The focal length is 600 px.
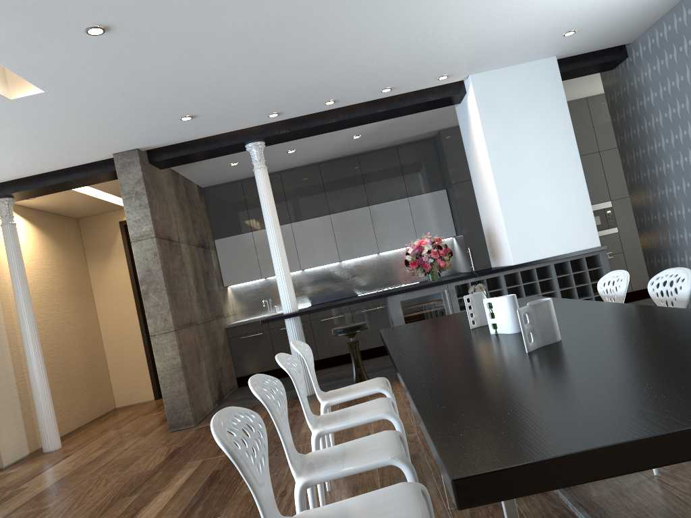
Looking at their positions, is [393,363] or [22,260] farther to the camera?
[22,260]

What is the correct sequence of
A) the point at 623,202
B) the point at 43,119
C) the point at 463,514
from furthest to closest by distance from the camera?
the point at 623,202 > the point at 43,119 > the point at 463,514

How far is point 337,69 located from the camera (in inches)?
209

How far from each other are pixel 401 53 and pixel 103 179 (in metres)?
3.76

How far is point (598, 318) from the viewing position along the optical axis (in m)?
2.69

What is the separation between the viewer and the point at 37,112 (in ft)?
15.8

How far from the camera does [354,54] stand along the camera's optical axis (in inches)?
199

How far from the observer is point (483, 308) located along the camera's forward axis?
333 centimetres

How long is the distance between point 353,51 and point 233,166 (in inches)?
140

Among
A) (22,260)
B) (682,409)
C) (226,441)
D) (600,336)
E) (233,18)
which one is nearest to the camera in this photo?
(682,409)

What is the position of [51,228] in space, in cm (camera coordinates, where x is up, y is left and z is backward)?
(42, 412, -839)

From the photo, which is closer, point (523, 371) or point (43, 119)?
point (523, 371)

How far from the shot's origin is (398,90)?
6304 millimetres

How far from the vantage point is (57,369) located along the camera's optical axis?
304 inches

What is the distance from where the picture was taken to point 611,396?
4.64 feet

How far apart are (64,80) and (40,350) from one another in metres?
3.66

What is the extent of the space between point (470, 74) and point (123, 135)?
11.8 feet

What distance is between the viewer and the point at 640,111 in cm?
658

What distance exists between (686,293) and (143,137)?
16.5 feet

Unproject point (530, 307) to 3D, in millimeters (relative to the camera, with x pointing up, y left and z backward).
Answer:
(-184, -706, -2281)

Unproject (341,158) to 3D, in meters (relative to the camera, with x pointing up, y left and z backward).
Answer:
(1.51, 0.07, -9.01)

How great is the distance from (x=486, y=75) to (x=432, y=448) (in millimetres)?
5624

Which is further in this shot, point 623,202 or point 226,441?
point 623,202
